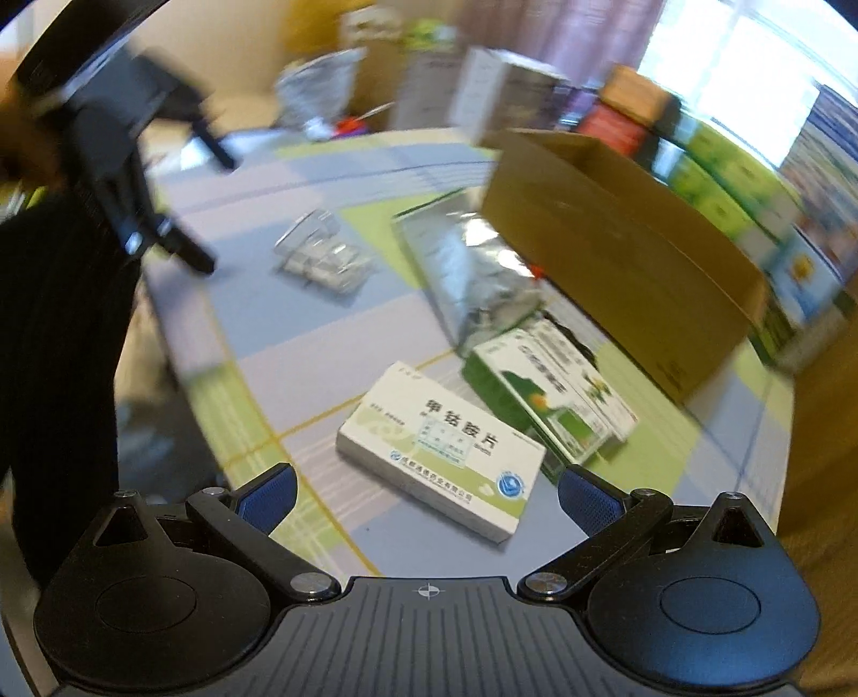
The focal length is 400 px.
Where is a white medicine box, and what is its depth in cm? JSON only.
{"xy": [445, 445], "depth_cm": 25.0}
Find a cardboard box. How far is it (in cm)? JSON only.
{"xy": [617, 225], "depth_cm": 35.0}
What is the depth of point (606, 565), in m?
0.061
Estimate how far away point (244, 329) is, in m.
0.296
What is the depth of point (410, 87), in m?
1.116
